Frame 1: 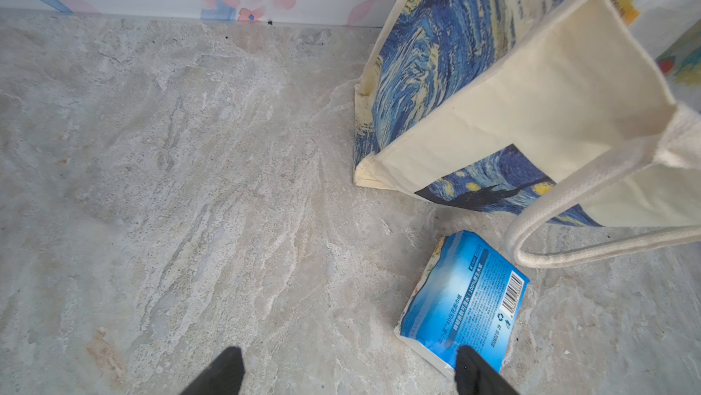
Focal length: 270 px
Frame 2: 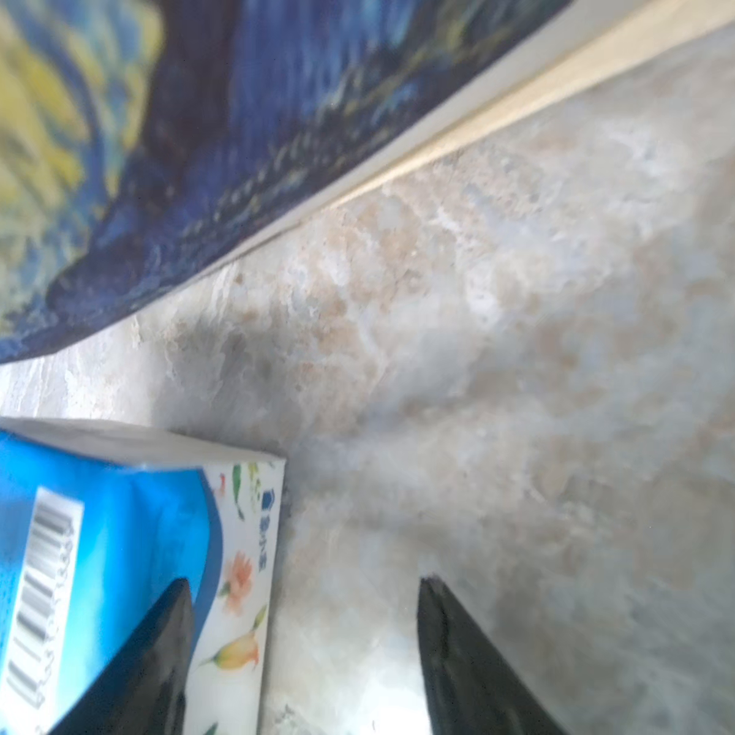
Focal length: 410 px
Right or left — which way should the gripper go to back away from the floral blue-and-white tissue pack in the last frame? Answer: right
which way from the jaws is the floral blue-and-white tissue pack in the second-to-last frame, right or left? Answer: right
